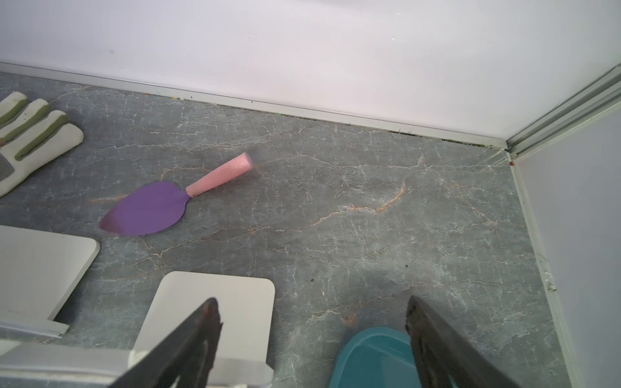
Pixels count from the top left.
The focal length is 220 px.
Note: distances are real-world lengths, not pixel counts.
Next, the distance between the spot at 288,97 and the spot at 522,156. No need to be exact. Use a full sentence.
A string stretched from the spot at 288,97 to the spot at 522,156 would measure 489 millimeters.
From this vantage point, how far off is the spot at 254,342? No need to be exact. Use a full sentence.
The spot at 254,342 sits 273 millimeters from the camera.
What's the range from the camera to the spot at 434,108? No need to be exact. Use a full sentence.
The distance from the camera to the spot at 434,108 is 392 millimeters.
